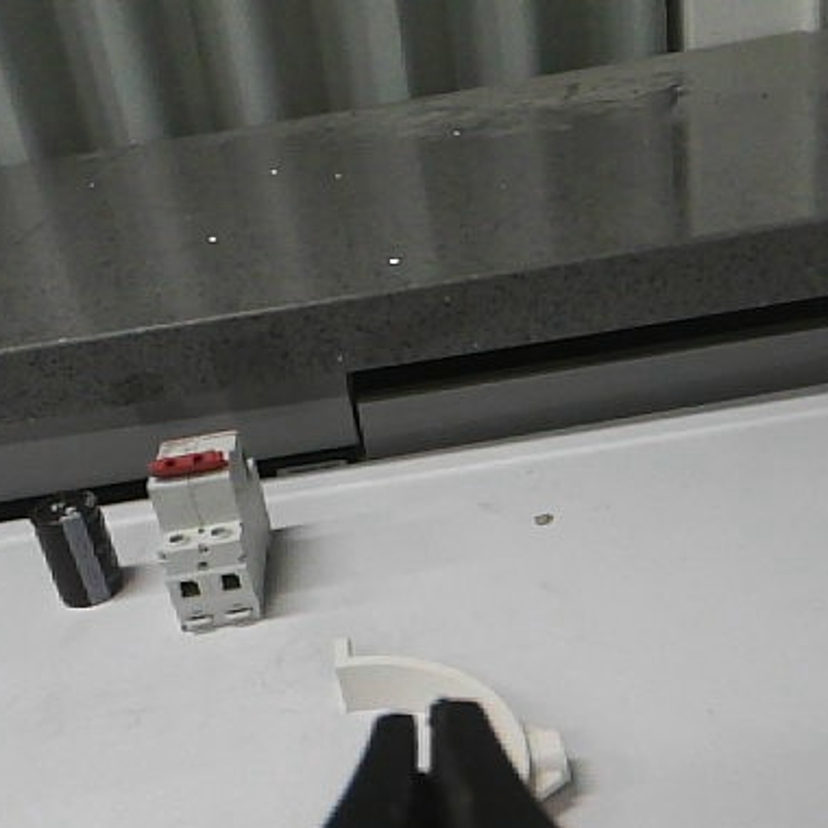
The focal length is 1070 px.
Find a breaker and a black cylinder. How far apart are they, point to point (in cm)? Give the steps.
Breaker: at (203, 484), depth ≈ 44.6 cm
Black cylinder: at (68, 521), depth ≈ 47.5 cm
Offset in the image plane ≈ 6.7 cm
Depth offset = 47.5 - 44.6 = 2.9 cm
Straight-line distance = √(offset in the image plane² + depth offset²) = √(6.7² + 2.9²) = 7.3 cm
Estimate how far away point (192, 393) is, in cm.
54.9
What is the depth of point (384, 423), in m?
0.579
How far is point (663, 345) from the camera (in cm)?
57.3
